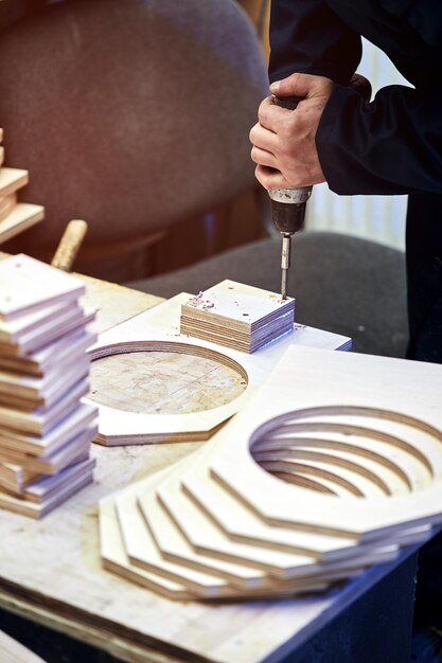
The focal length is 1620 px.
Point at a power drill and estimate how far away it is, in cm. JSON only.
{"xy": [287, 207], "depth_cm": 150.8}
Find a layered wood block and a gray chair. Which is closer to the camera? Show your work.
Layered wood block: pixel (237, 316), depth ≈ 151.9 cm
Gray chair: pixel (317, 285), depth ≈ 211.7 cm
Comparison: 151.9 < 211.7
Closer: layered wood block
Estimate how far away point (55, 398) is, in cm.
125.6
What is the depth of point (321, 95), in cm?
150.3
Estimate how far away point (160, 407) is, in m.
1.429
